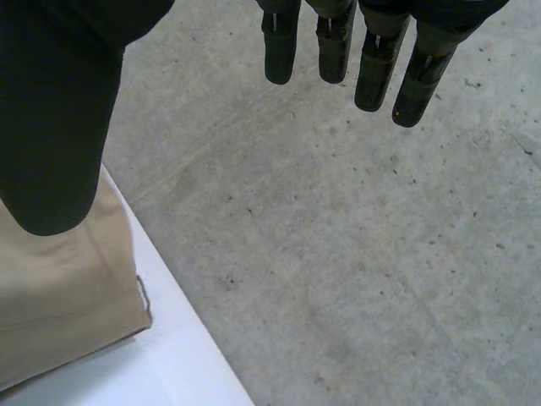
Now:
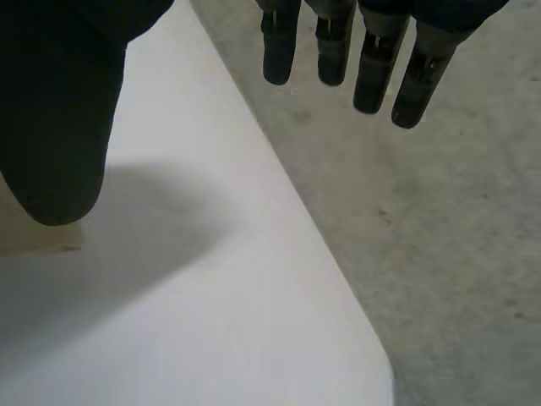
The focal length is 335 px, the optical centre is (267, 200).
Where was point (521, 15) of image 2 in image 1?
[408, 191]
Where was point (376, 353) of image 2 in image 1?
out of view
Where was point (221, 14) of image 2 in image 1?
[140, 184]
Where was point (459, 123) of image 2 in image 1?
[377, 283]
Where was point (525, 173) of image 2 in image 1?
[444, 328]
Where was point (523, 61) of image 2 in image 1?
[419, 227]
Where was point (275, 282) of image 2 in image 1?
out of view
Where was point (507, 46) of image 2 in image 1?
[404, 215]
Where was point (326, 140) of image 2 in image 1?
[254, 306]
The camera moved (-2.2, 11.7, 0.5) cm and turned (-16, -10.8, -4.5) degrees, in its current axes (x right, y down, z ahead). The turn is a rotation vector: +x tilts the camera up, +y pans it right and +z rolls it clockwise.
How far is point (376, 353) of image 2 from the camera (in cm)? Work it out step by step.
Match in image 1: out of view, so can't triangulate
Estimated depth ≈ 55.5 cm
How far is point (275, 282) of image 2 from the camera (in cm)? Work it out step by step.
Match in image 1: out of view, so can't triangulate
Estimated depth ≈ 41.7 cm
